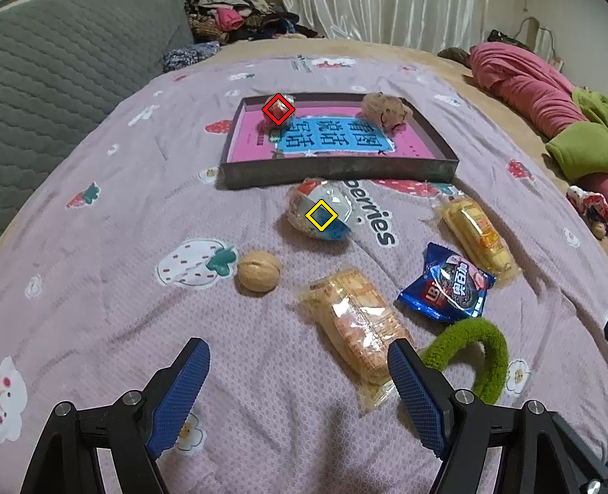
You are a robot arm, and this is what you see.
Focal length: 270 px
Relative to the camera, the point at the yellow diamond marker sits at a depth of 220 millimeters.
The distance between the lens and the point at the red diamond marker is 367 millimeters.
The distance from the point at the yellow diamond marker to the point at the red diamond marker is 238 millimeters.
